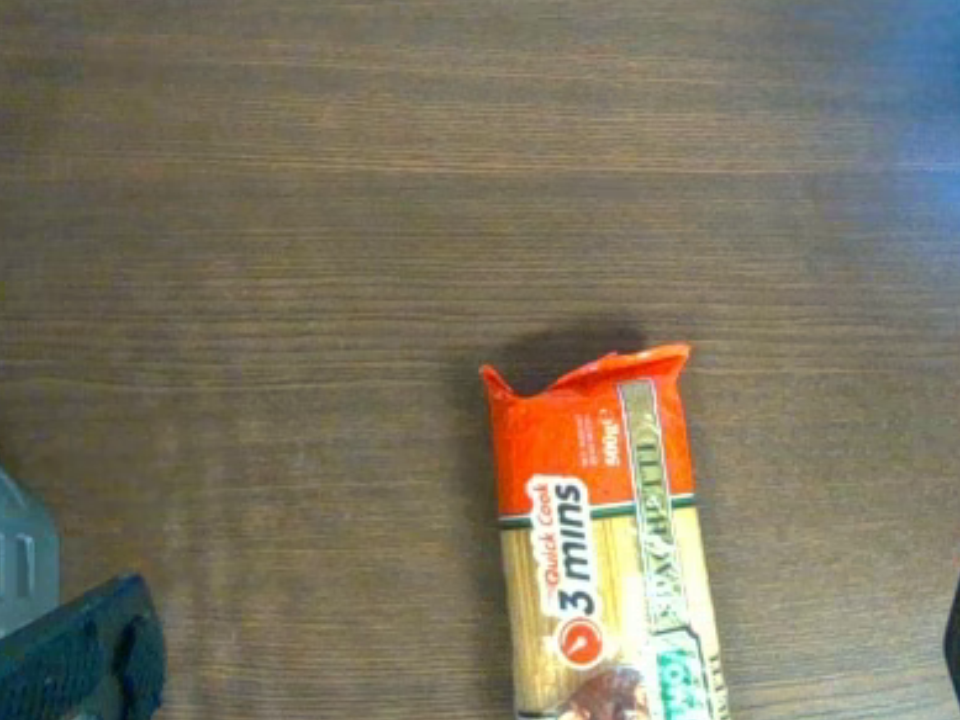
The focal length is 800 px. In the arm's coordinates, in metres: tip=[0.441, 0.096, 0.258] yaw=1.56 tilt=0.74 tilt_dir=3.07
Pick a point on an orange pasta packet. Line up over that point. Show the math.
Orange pasta packet: at (620, 691)
Spot straight below the gripper: (522, 577)
Offset right in the image ≈ 0.039 m
Offset up in the image ≈ -0.043 m
Image right, in the arm's axes = (cos(yaw), sin(yaw)) = (cos(1.56), sin(1.56)) = (0.011, 1.000)
Image up, in the arm's axes = (-sin(yaw), cos(yaw)) = (-1.000, 0.011)
Move = offset right × image right + offset up × image up = 0.039 × (0.011, 1.000) + (-0.043) × (-1.000, 0.011) = (0.043, 0.039) m
Target = tip + move = (0.441, 0.096) + (0.043, 0.039) = (0.484, 0.135) m
Length of the move = √(0.043² + 0.039²) = 0.058 m
Already lined up (within 0.02 m)? 0.058 ≥ 0.02, so no
